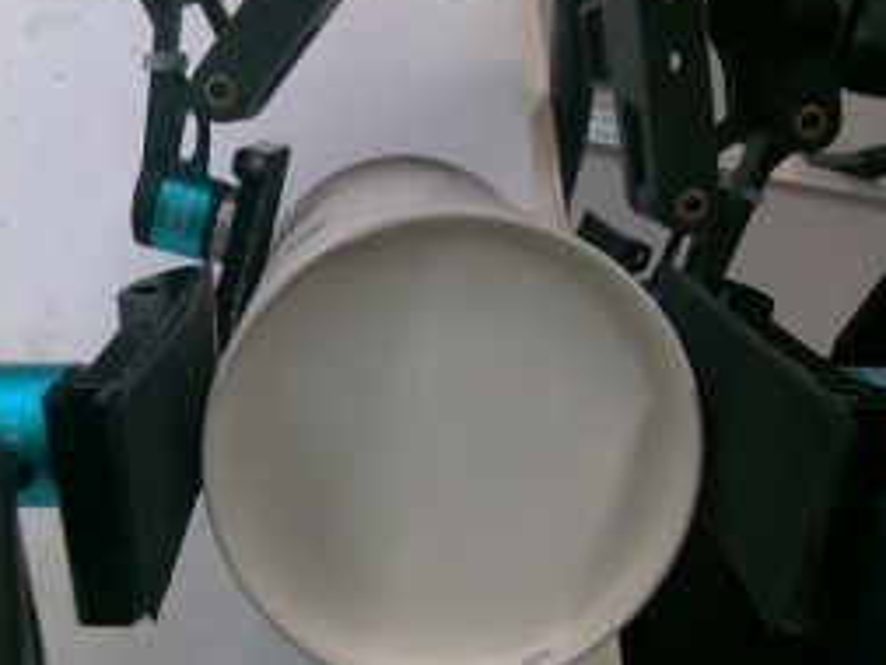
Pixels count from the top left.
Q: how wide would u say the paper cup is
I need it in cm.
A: 5.4 centimeters.
